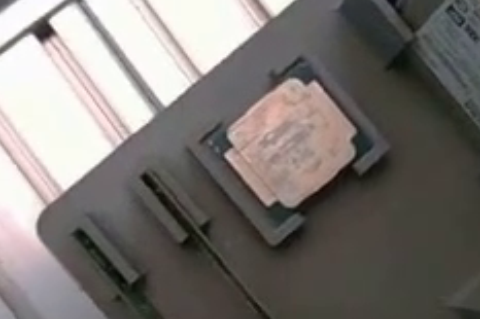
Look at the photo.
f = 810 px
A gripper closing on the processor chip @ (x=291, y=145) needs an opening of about 2 in.
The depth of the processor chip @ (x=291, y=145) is 13 in.
